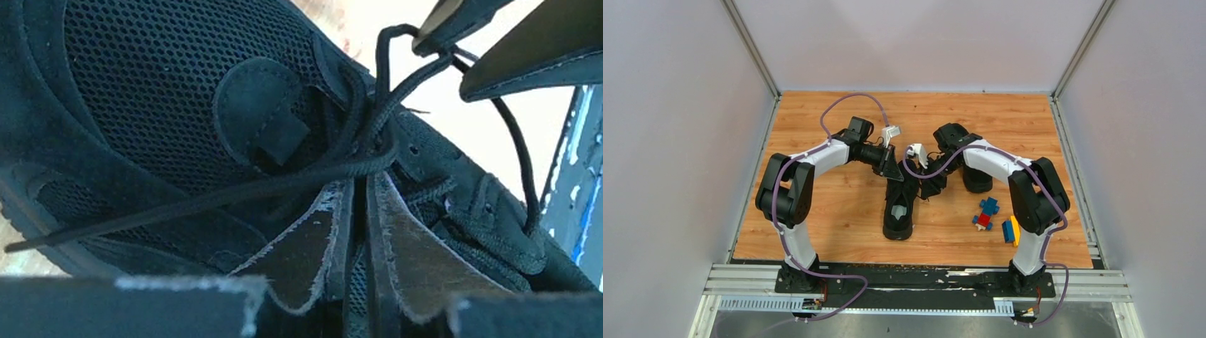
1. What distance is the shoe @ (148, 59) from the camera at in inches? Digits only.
5.0
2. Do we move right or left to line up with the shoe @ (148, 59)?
left
